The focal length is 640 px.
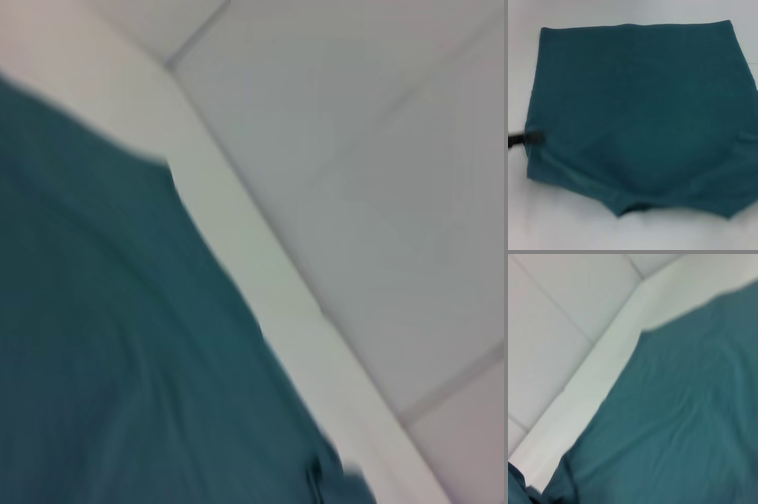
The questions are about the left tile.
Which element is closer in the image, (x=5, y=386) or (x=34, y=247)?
(x=5, y=386)

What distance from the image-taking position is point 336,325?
1.019m

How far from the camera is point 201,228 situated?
782 mm

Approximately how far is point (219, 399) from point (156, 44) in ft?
2.888

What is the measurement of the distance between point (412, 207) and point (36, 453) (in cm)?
79.5

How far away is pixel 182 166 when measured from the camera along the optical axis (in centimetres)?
90.5

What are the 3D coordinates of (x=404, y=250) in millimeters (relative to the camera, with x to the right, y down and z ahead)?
(235, -2, 1000)

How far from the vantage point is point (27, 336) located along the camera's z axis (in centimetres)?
37.5

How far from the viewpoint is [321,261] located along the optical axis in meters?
1.058

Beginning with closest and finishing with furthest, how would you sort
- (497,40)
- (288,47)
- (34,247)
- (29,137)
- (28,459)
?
(28,459) → (34,247) → (29,137) → (497,40) → (288,47)

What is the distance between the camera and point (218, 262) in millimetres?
750

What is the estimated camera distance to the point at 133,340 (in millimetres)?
469

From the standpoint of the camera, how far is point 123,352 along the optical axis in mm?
449

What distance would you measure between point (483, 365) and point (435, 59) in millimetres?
482

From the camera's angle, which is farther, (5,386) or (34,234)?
(34,234)

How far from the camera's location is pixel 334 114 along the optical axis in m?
1.099

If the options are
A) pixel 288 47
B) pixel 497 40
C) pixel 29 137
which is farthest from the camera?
pixel 288 47

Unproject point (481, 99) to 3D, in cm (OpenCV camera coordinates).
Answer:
(34.6, -23.0, 99.6)

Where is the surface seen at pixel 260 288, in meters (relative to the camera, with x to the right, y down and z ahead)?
(0.010, 0.048, 0.818)

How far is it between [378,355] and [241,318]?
0.381 m

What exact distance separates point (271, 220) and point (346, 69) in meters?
0.286

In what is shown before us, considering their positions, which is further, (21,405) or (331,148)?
(331,148)

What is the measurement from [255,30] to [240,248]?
0.527 meters
